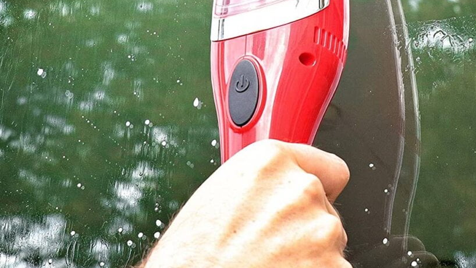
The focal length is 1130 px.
Prompt: Sanity check: how long is the gray power button at x=243, y=92 really?
[1] 15.3 cm [2] 6.1 cm [3] 9.7 cm [4] 3.9 cm
Response: 4

Prompt: Looking at the gray power button at x=243, y=92, how wide is it? Report lengths in centimetres.
Response: 1.8 cm

